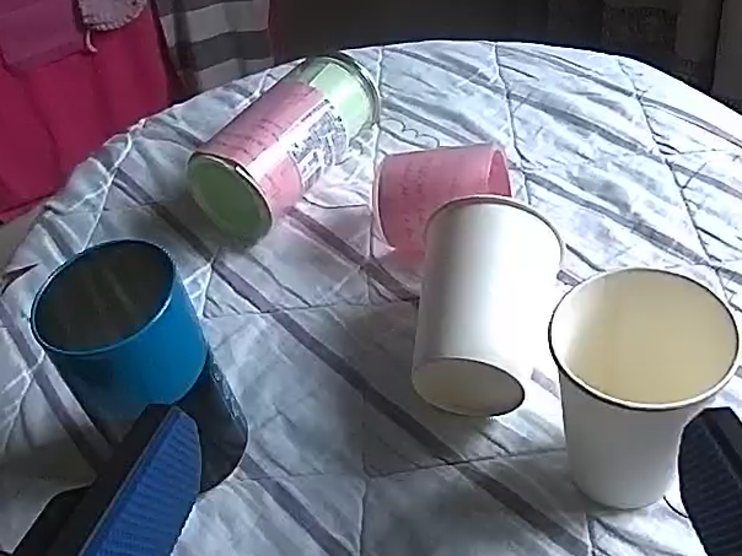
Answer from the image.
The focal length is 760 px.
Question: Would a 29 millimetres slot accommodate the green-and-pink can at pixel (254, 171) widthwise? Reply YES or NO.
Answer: NO

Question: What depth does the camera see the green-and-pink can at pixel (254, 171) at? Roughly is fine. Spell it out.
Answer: Four hundred twenty-six millimetres

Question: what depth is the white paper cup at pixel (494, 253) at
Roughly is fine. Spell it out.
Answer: Three hundred forty-six millimetres

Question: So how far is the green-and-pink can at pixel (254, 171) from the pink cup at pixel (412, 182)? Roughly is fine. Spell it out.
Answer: Ninety-two millimetres

